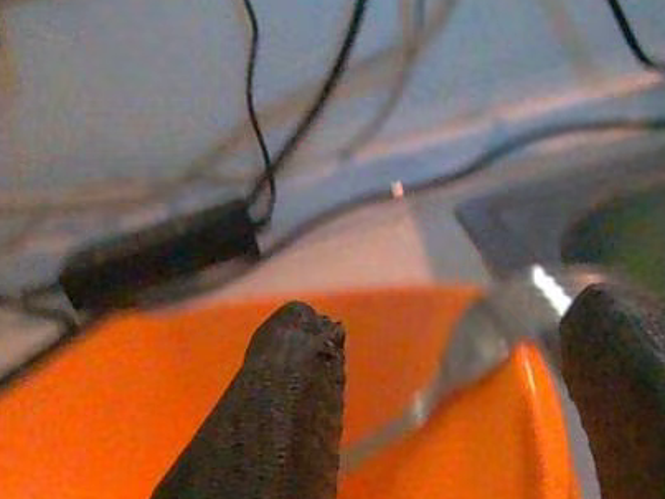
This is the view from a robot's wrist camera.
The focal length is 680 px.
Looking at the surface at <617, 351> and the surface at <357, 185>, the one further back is the surface at <357, 185>.
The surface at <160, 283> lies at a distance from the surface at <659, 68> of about forty centimetres.
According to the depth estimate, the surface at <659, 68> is forty-nine centimetres from the camera.
